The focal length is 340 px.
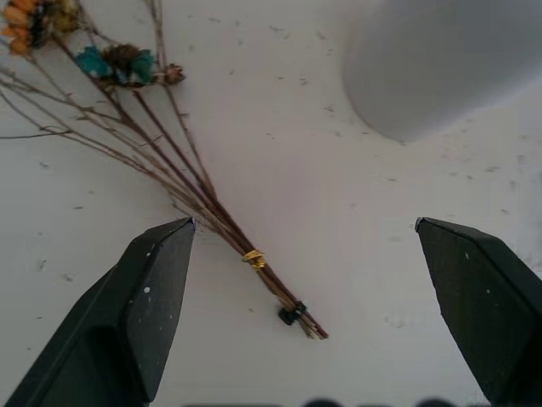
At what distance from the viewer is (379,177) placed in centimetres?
20.7

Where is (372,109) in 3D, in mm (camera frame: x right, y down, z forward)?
(58, -54, 191)

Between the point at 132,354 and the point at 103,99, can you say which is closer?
the point at 132,354

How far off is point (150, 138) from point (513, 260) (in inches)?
6.58

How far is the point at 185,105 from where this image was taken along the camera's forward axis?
189 millimetres

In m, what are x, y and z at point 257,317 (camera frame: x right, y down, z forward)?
(-0.007, 0.060, 0.178)

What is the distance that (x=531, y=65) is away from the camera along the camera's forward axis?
4.99 inches

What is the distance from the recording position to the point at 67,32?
181mm

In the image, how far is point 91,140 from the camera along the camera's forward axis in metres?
0.175

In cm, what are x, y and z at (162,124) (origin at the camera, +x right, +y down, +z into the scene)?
(-5.9, -4.3, 18.4)

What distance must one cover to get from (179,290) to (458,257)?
71 millimetres

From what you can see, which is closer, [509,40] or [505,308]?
[505,308]

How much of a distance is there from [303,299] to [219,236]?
0.187 feet

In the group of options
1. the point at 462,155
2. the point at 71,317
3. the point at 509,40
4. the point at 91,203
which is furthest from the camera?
the point at 462,155

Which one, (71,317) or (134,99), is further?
(134,99)

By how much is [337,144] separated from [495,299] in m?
0.147

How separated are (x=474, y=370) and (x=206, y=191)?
13.9cm

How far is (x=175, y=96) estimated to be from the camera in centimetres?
18.8

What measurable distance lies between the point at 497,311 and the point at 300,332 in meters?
0.127

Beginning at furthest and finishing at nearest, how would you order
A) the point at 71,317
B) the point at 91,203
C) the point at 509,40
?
the point at 91,203
the point at 509,40
the point at 71,317

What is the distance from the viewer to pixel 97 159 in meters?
0.174

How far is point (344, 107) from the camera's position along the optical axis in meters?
0.210

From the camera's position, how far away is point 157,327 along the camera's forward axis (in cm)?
7.3
